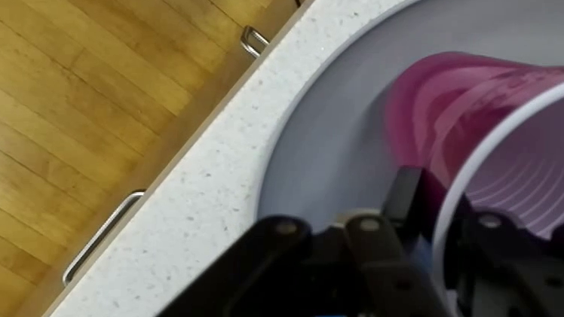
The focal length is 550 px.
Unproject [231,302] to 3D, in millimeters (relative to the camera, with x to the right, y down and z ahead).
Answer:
(-9, 26, 101)

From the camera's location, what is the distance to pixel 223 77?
1125 millimetres

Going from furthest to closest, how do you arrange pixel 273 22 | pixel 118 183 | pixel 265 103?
pixel 118 183
pixel 273 22
pixel 265 103

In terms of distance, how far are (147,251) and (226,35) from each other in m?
0.854

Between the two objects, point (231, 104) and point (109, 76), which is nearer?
point (231, 104)

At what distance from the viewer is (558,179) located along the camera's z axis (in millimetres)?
199

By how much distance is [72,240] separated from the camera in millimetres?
1264

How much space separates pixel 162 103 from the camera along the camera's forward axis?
45.22 inches

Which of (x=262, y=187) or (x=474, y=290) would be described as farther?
(x=262, y=187)

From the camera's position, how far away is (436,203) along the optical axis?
0.145m

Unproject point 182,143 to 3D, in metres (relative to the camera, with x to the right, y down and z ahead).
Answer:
(-0.193, -0.030, 1.088)

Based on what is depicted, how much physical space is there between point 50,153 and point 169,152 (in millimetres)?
275

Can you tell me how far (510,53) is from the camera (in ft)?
0.837

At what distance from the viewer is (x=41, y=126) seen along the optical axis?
3.837 ft

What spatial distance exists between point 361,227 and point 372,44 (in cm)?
13.9

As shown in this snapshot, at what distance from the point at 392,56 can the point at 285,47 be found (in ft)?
0.165

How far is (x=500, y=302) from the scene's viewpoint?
0.107 m

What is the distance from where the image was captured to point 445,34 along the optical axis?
9.82 inches

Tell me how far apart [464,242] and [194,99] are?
41.07 inches

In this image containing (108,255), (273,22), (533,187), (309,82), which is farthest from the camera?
(273,22)

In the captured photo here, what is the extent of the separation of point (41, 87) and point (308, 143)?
3.318 ft

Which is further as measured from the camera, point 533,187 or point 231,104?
point 231,104

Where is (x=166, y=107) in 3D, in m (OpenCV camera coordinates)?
(-0.237, -0.106, 1.151)
